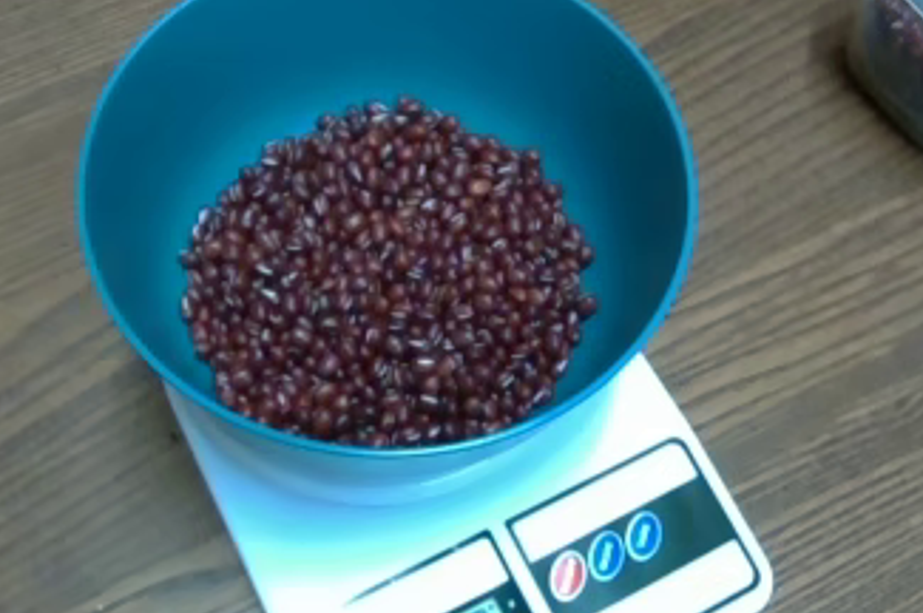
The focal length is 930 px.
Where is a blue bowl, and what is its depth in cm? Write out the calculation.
Pixel: (353, 21)
Edge pixels: (187, 1), (583, 397)
Size in pixels = √((583 − 187)² + (397 − 1)²) = 560 px
Actual size ≈ 16.5 cm
Depth = focal length × actual size ÷ size in pixels = 930 × 16.5 ÷ 560 = 27.4 cm
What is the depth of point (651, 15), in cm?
41.2
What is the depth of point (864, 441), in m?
0.34
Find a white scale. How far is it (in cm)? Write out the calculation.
Pixel: (487, 597)
Edge pixels: (267, 611), (676, 406)
Size in pixels = √((676 − 267)² + (611 − 406)²) = 457 px
Actual size ≈ 15.1 cm
Depth = focal length × actual size ÷ size in pixels = 930 × 15.1 ÷ 457 = 30.7 cm
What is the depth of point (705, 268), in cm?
36.2
